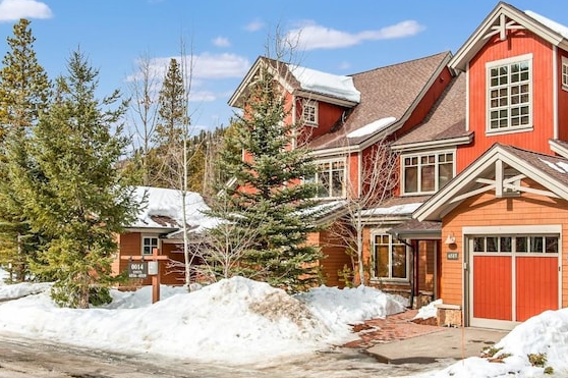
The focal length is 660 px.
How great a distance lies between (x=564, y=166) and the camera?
1637 centimetres

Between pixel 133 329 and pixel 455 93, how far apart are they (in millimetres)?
18679

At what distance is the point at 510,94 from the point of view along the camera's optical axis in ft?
72.7

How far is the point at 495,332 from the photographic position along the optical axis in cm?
1607

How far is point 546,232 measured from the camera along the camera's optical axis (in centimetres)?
1551

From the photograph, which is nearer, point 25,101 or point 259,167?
point 259,167

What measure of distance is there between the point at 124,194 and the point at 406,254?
1029cm

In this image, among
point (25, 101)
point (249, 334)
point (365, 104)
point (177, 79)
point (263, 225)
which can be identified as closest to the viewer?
point (249, 334)

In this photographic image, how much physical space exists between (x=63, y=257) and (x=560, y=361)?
13.0 meters

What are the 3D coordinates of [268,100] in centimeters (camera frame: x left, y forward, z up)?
(48, 1999, 270)

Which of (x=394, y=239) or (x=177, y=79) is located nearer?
(x=394, y=239)

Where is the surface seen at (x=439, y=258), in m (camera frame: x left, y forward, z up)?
(-5.32, 22.55, -2.37)

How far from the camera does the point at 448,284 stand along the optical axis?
17.4 meters

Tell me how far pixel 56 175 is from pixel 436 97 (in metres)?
17.0

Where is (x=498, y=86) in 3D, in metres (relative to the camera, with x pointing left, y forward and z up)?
(-7.30, 22.34, 3.51)

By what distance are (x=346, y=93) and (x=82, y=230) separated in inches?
597

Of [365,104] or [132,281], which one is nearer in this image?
[132,281]

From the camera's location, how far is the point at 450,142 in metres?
24.1

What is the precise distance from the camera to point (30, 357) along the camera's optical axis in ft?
42.2

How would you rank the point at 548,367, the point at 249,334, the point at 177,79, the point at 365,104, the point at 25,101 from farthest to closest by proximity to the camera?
the point at 177,79 > the point at 25,101 > the point at 365,104 > the point at 249,334 > the point at 548,367

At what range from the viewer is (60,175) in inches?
739

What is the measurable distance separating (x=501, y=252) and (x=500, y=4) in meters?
9.46

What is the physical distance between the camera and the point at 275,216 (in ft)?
62.7
